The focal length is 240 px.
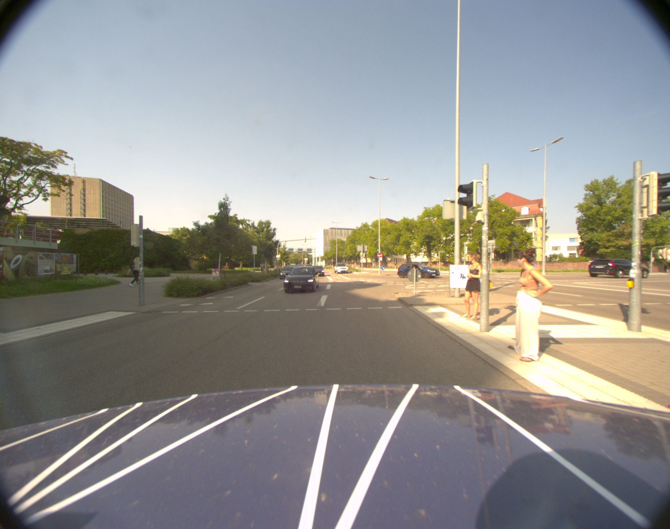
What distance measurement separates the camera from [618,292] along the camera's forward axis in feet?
37.0

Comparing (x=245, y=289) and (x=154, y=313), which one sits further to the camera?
(x=245, y=289)

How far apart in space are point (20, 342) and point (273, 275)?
2297cm

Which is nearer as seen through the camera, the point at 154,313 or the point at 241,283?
the point at 154,313

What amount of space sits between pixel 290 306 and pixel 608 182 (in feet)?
277

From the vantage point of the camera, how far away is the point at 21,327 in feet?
21.1

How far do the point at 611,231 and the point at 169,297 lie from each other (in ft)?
258

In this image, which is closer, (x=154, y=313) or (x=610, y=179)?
(x=154, y=313)

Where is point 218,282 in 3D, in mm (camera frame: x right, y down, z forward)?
(-7043, 947, 14113)

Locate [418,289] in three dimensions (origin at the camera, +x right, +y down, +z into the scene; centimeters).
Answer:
(486, 134, 1393)

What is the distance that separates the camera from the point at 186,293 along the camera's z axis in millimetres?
11379

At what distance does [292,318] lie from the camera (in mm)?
7369

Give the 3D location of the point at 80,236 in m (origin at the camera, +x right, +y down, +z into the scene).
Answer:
(-31.67, -3.73, 29.08)

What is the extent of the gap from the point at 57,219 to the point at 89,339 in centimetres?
6127

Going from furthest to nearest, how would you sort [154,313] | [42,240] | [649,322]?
[42,240]
[154,313]
[649,322]

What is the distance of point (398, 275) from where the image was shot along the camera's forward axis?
2332 centimetres

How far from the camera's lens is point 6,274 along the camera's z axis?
40.6ft

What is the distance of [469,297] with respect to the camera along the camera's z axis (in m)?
5.85

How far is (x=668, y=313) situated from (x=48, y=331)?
17.4 metres

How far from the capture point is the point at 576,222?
64.0 m

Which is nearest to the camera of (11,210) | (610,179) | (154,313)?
(154,313)

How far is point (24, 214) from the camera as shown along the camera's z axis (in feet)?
105

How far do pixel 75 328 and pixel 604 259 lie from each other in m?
87.4
